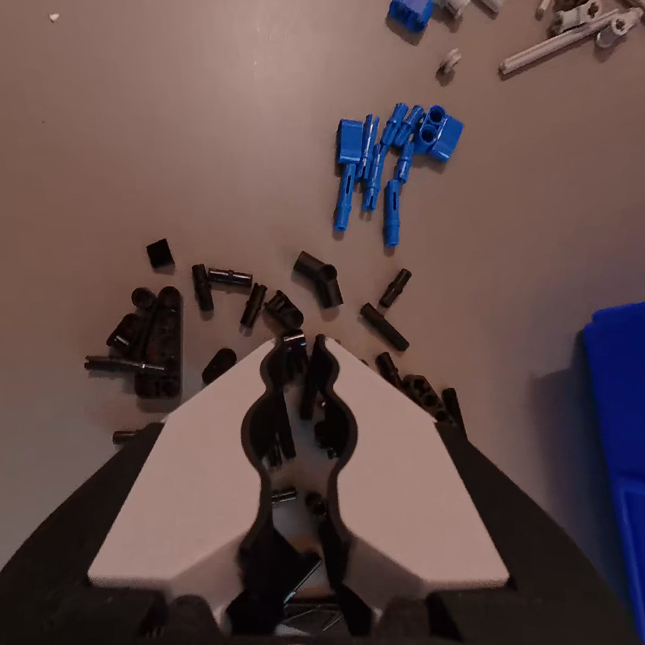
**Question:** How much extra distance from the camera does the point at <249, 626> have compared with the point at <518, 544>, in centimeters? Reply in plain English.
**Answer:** 8.0 centimetres, approximately.

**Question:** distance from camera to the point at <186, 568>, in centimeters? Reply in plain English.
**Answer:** It's roughly 5.8 centimetres from the lens.

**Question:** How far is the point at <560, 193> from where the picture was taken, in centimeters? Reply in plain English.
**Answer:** Around 19.1 centimetres.

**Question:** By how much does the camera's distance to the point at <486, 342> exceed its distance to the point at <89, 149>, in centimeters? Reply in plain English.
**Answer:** Roughly 2.6 centimetres farther from the camera.

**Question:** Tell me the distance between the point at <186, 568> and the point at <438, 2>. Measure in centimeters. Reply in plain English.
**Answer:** Roughly 21.1 centimetres in a straight line.

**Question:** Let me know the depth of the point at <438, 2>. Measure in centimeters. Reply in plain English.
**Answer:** The camera is 18.3 centimetres from the point at <438, 2>.

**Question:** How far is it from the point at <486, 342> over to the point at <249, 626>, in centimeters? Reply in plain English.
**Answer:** The distance is about 14.9 centimetres.

